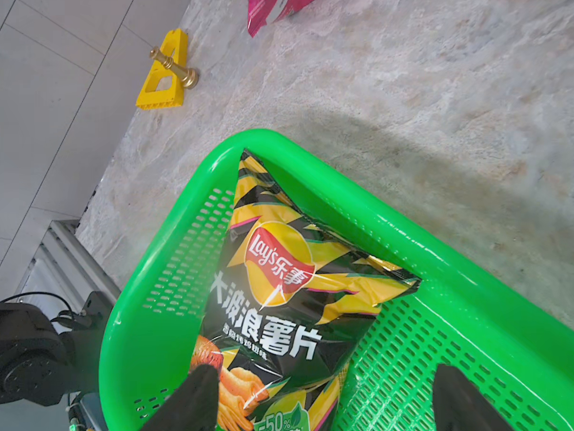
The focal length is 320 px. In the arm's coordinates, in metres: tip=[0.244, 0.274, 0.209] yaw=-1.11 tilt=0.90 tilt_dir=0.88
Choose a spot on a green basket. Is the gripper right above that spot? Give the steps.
Green basket: at (562, 410)
Where the gripper would land: (436, 340)
Gap right in the picture ~ 0.077 m
Gap up in the picture ~ -0.036 m
Picture right, in the arm's axes = (cos(yaw), sin(yaw)) = (cos(-1.11), sin(-1.11)) = (0.445, -0.896)
Picture up, in the arm's axes = (-sin(yaw), cos(yaw)) = (0.896, 0.445)
Move = gap right * picture right + gap up * picture up = 0.077 * (0.445, -0.896) + (-0.036) * (0.896, 0.445) = (0.002, -0.085) m
Target = tip + move = (0.244, 0.274) + (0.002, -0.085) = (0.246, 0.189) m
Distance to move = sqrt(0.002**2 + (-0.085)**2) = 0.085 m
Lined up (within 0.02 m)? 0.085 >= 0.02, so no
